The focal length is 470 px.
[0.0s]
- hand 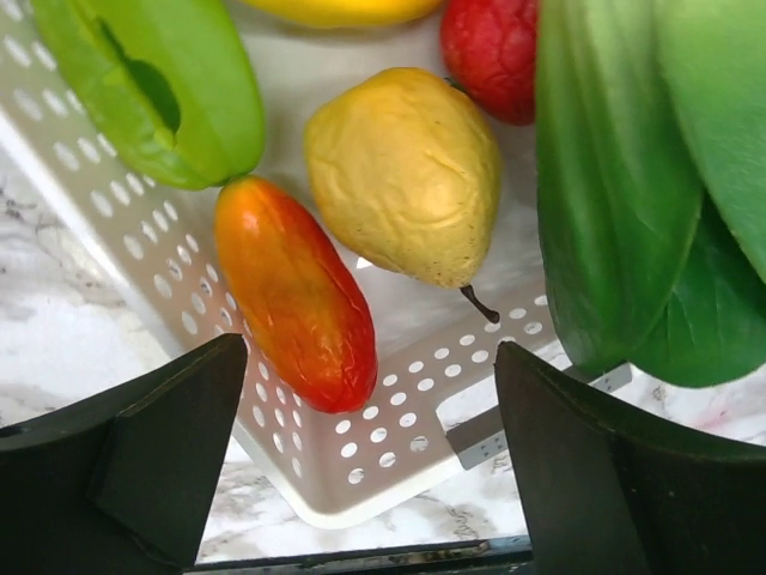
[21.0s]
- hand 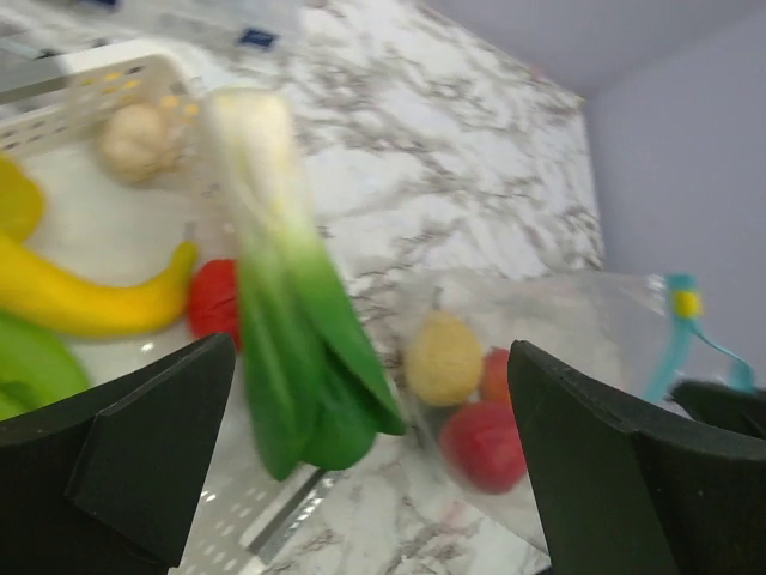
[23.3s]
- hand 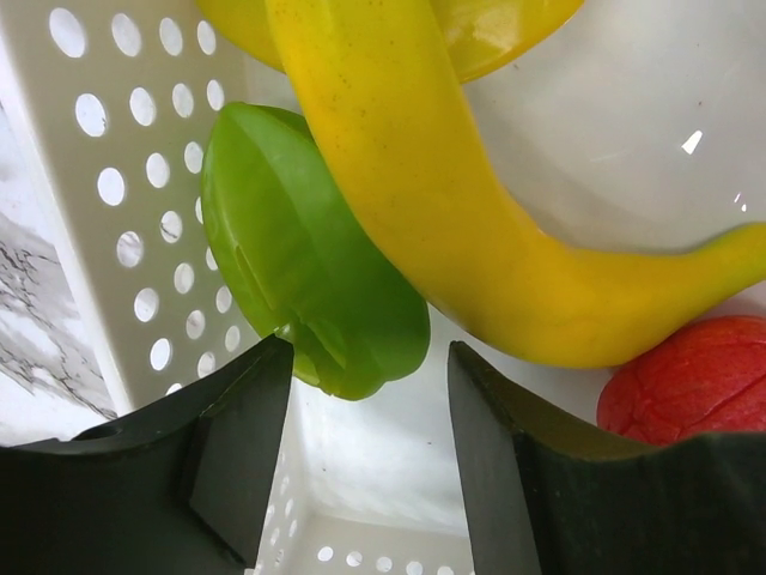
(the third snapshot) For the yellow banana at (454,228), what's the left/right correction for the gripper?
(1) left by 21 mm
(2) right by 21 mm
2
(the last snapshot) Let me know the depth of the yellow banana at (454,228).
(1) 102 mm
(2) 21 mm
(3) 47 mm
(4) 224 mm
1
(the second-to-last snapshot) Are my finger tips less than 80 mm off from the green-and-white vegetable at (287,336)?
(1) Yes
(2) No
2
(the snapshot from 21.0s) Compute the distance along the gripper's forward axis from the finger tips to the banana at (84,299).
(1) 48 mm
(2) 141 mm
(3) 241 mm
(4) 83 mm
4
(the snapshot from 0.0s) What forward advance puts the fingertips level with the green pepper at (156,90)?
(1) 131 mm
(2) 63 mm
2
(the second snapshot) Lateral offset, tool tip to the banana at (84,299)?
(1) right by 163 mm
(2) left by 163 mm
2
